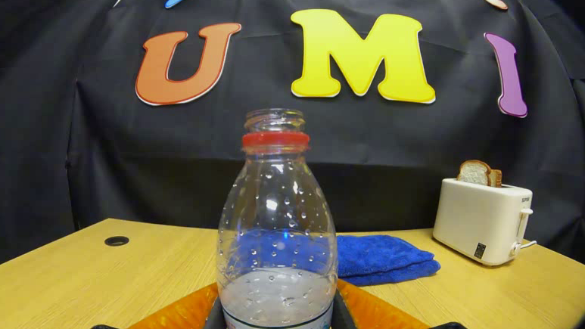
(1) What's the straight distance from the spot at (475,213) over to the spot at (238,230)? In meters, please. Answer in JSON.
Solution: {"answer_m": 0.438}
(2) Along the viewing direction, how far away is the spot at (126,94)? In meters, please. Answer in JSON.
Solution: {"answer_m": 0.538}
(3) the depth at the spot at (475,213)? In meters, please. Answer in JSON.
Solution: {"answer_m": 0.339}
